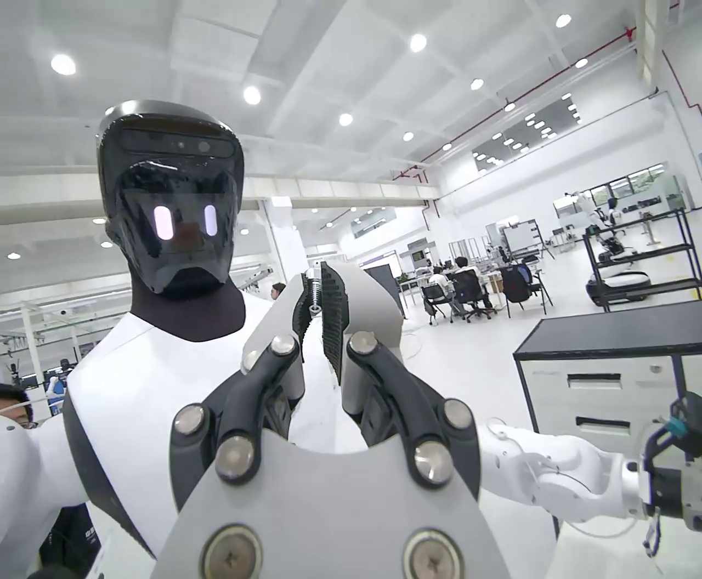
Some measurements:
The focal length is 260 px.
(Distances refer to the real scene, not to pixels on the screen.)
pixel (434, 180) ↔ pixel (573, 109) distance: 3.3 metres
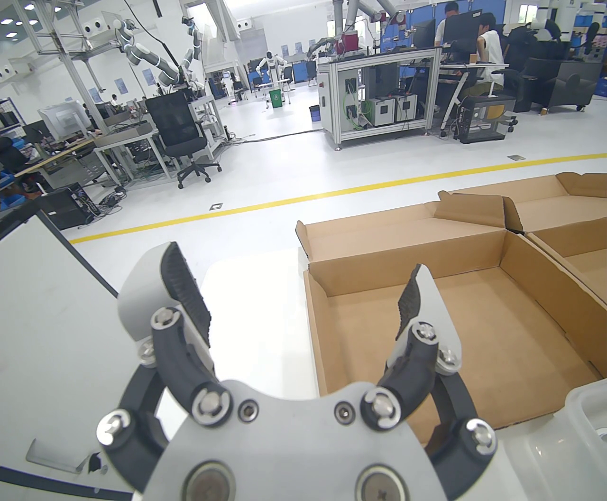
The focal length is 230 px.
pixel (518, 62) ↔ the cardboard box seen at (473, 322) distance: 4.0 metres
